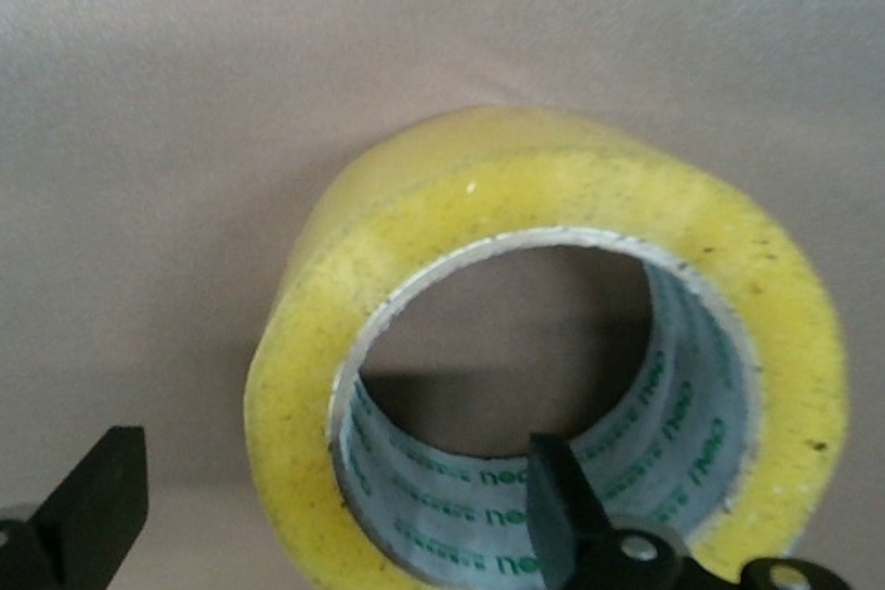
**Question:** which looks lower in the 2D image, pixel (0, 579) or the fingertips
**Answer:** pixel (0, 579)

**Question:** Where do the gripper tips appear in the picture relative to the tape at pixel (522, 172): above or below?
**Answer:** below

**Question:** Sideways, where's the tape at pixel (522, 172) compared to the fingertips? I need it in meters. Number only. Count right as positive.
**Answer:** +0.033

